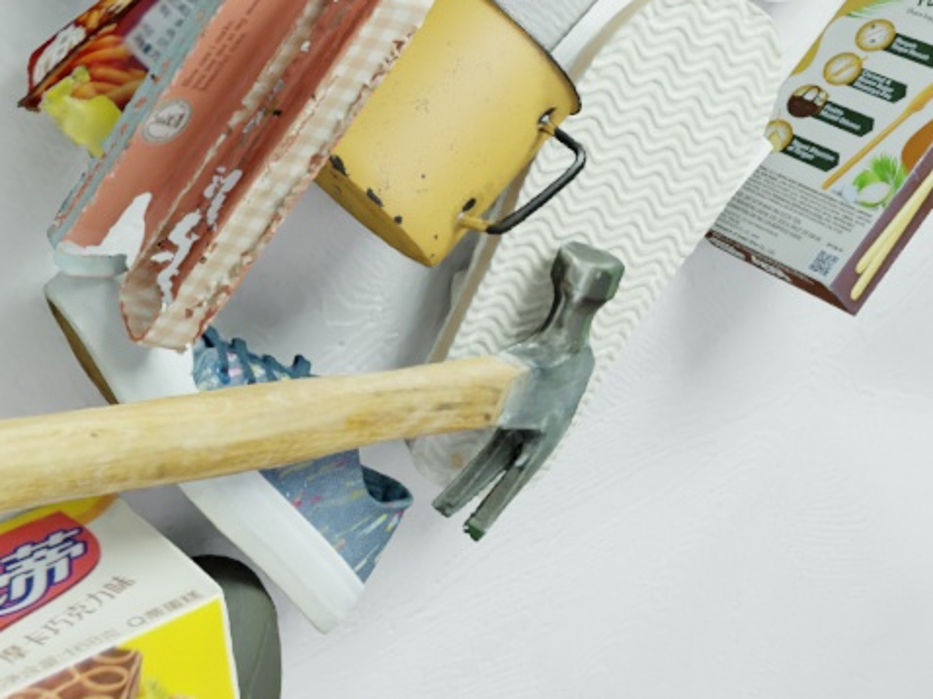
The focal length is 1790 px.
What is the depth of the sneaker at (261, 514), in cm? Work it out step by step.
Edge pixels: (59, 258), (364, 589)
Real size across the line of sight ≈ 18.9 cm
Size in the image = sqrt((364 - 59)^2 + (589 - 258)^2) = 450 px
Depth = focal length * real size / size in the image = 1790 * 18.9 / 450 = 75.2 cm
